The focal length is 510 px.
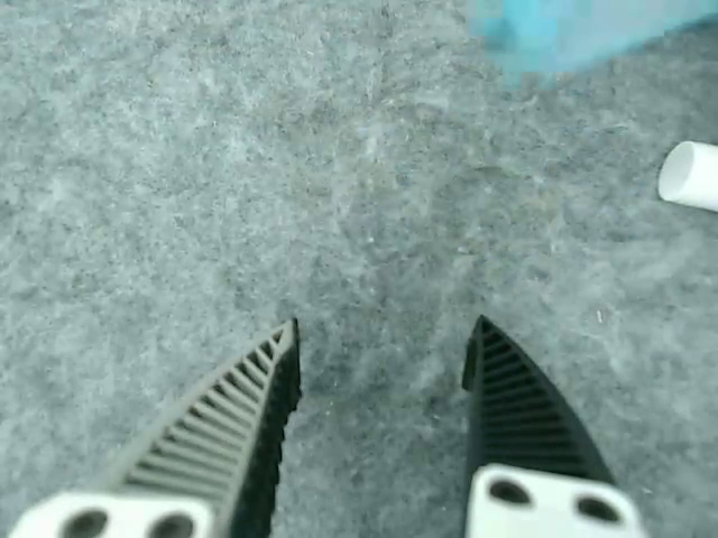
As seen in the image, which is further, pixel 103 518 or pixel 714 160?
pixel 714 160

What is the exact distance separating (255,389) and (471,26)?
15.0 centimetres

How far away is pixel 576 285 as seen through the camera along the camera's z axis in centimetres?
16.1

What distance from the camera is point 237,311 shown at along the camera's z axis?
0.540 ft

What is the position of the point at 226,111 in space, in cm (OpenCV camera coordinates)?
(-4.7, -5.7, 18.0)

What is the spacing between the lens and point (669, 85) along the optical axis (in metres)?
0.174

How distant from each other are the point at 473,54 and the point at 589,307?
9.6cm

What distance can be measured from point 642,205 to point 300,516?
0.145m

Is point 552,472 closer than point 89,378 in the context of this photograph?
Yes

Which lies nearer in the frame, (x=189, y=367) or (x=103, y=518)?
(x=103, y=518)

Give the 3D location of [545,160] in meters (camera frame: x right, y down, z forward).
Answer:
(0.063, -0.037, 0.170)

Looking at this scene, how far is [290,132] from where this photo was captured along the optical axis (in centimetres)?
17.7

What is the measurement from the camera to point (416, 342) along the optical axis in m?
0.159

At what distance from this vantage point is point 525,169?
170 mm

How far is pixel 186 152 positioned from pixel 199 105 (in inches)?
0.72

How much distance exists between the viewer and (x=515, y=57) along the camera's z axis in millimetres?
179

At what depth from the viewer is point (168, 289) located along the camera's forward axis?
167mm

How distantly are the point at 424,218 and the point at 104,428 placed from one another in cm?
12.2

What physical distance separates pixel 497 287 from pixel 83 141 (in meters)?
0.151

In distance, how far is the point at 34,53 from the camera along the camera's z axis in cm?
18.8

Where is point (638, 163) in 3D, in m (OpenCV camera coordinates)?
(0.093, -0.036, 0.168)
